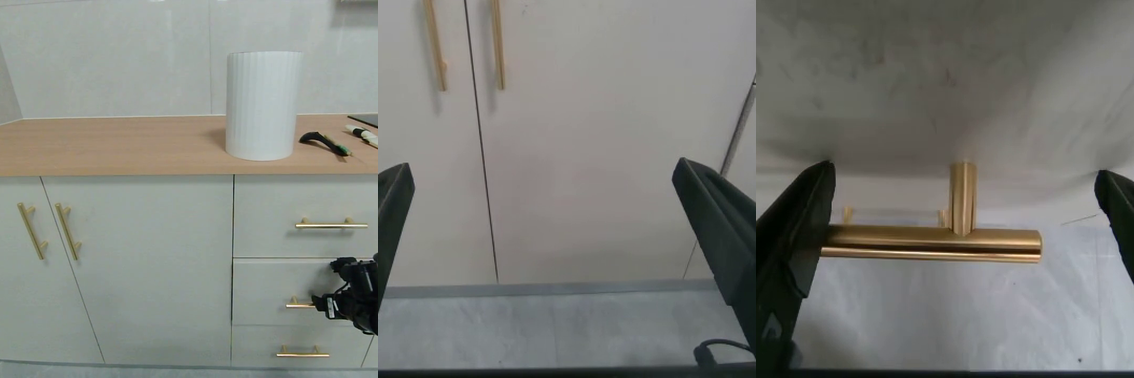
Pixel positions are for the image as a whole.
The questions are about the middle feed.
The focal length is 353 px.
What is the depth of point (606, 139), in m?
0.550
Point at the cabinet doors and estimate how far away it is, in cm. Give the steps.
Pixel: (608, 130)
Edge pixels: (483, 136), (730, 136)
Apparent size = 730 - 483 = 247 px
Physical size: about 38.9 cm
Distance from the camera = focal length * physical size / apparent size = 353 * 38.9 / 247 = 55.6 cm
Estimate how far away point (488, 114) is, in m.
0.522
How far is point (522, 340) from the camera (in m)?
0.763
